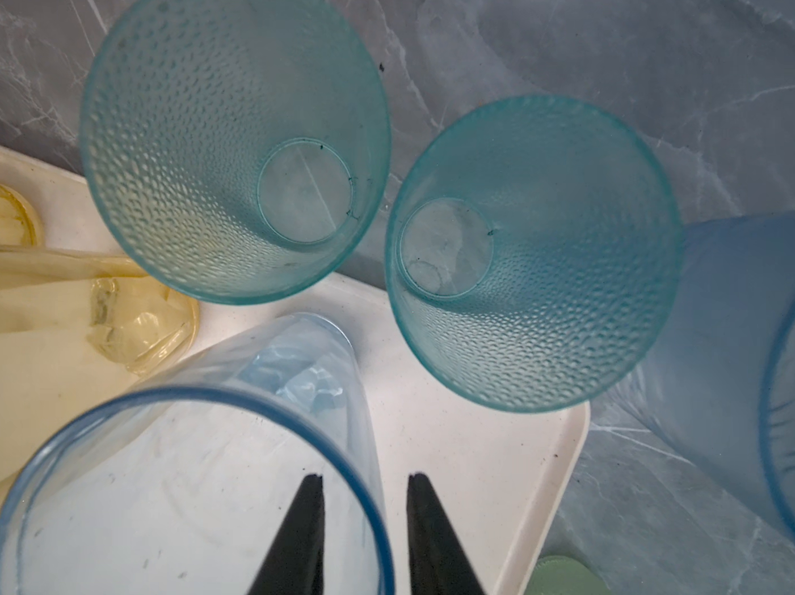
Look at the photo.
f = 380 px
Operator: Viewed upside down, would the frosted blue tumbler at <738, 373> look lower in the photo than the teal tumbler at <492, 260>?
Robot: no
Operator: If detections are sorted by top-left-origin y in ascending order, which comes first, the frosted blue tumbler at <738, 373> or the teal tumbler at <492, 260>?
Robot: the teal tumbler
Operator: To set a block down between the teal tumbler at <492, 260> and the frosted blue tumbler at <738, 373> in the image, which side of the teal tumbler at <492, 260> should it go on, right or left?
Robot: right
Operator: Which is horizontally closer to the image's left edge, the teal tumbler at <492, 260> or the frosted blue tumbler at <738, 373>?
Robot: the teal tumbler
